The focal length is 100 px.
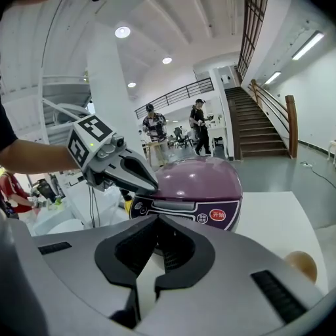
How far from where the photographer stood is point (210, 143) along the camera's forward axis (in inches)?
93.37

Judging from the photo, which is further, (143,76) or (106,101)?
(143,76)

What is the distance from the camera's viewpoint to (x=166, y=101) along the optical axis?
19.696 feet

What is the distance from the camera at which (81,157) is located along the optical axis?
132 millimetres

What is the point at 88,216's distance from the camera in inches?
27.84

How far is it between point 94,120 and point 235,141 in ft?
7.89

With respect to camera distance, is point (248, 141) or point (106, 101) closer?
point (106, 101)

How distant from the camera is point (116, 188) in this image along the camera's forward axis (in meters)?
1.20

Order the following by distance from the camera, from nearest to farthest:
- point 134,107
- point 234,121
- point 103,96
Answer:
point 103,96, point 234,121, point 134,107

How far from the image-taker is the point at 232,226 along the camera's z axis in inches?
5.17

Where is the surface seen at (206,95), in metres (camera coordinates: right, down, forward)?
(2.343, -4.182, 4.849)

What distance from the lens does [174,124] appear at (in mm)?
6530

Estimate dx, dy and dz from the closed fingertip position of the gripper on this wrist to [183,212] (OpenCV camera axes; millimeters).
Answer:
(43, 21, 48)

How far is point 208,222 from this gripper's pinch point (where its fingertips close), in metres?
0.09

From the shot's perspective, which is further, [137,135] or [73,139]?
[137,135]

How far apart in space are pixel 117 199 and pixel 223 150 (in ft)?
10.45

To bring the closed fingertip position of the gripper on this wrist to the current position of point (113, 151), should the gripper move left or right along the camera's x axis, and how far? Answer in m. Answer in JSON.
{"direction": "left", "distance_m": 0.088}

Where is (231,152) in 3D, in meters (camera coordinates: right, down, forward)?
(1.450, -0.343, 2.049)

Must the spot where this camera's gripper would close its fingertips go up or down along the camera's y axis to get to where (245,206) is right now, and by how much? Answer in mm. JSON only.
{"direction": "down", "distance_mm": 115}

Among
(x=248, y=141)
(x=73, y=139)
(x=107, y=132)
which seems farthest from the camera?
(x=248, y=141)

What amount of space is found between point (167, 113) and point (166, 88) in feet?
5.60

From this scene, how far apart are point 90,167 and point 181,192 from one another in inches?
6.53

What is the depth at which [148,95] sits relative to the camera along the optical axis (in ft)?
20.18

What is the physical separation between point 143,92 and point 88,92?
720.7 cm

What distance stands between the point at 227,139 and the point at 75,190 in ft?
11.27

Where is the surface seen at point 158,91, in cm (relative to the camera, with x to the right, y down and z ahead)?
(-56.9, -534.5, 586.7)

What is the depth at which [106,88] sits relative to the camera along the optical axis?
1.844 feet
